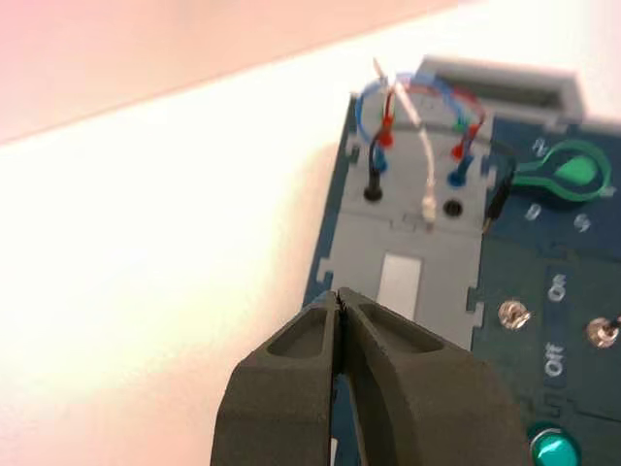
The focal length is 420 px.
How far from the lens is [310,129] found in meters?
0.426

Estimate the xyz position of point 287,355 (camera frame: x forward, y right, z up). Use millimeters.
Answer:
(89, -5, -26)

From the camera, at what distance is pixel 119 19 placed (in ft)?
1.242

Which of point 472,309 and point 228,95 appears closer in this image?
point 472,309

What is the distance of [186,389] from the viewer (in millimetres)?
344

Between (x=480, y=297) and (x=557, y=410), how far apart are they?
0.249 ft

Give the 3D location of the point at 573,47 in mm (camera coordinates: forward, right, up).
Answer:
(439, 276, 195)

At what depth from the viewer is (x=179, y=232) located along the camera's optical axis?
0.395 meters

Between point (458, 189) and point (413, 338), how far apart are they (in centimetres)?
22.0

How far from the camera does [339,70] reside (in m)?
0.451

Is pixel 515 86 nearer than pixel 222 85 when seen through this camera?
Yes

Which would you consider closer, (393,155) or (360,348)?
(360,348)

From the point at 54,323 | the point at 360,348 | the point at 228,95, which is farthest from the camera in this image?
the point at 228,95

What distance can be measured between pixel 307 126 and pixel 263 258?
0.145m

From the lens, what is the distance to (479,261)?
27.7 cm

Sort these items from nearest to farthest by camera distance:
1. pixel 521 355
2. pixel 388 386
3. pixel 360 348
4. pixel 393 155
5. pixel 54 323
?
pixel 388 386
pixel 360 348
pixel 521 355
pixel 393 155
pixel 54 323

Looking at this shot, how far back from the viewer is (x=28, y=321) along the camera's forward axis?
373 mm

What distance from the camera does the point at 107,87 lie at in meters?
0.434

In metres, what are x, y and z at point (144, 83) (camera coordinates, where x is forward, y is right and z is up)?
(0.443, -0.176, 0.158)

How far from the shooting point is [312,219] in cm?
39.1

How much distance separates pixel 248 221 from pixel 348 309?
0.935ft

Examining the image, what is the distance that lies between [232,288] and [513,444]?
320mm

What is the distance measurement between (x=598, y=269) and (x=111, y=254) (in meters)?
0.392
